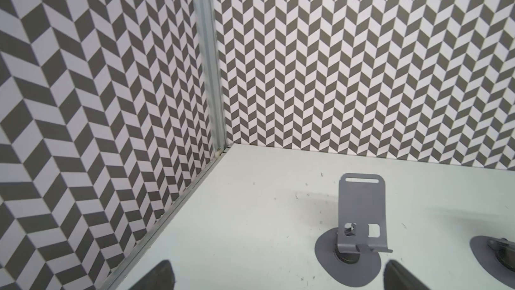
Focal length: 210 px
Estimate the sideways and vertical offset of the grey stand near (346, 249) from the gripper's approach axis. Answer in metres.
right by 0.093 m, then down by 0.133 m
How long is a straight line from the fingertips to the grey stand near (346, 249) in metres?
0.198 m
